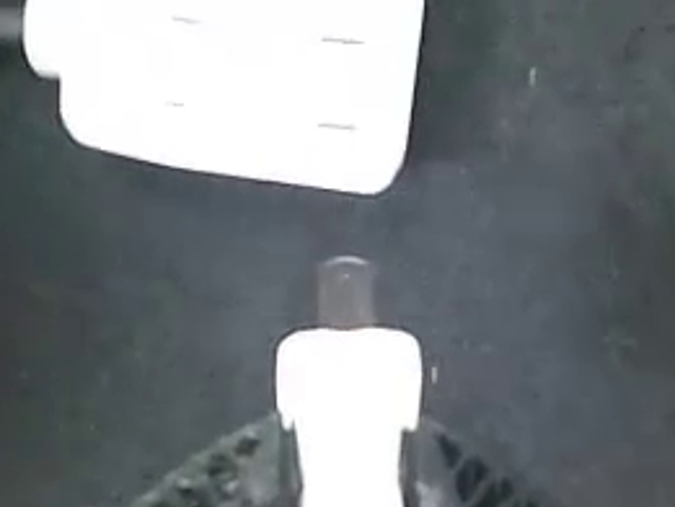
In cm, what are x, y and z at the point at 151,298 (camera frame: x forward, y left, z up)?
(19.6, 3.1, -0.8)

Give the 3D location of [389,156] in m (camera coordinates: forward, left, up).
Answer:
(0.171, -0.008, 0.014)

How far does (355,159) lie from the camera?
0.171 meters

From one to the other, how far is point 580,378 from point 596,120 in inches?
1.71

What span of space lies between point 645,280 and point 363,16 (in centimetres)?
6.3

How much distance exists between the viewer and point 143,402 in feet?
0.662

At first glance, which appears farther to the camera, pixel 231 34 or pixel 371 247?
pixel 371 247

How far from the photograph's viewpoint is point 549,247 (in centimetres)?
18.7

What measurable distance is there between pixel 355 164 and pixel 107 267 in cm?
4.9

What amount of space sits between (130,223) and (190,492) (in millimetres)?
85

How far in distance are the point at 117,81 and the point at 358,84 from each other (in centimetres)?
3.4

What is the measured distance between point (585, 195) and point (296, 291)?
0.050 m

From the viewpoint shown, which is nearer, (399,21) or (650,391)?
(399,21)

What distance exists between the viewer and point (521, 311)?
0.191 meters

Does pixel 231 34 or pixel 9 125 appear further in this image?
pixel 9 125

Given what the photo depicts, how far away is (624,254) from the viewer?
18.6cm

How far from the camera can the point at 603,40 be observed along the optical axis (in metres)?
0.177

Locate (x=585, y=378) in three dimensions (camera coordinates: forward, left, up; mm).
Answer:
(193, -41, -21)

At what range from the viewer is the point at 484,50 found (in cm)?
17.9

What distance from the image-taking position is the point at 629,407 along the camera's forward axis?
0.194 metres

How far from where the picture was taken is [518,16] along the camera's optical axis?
6.98 inches
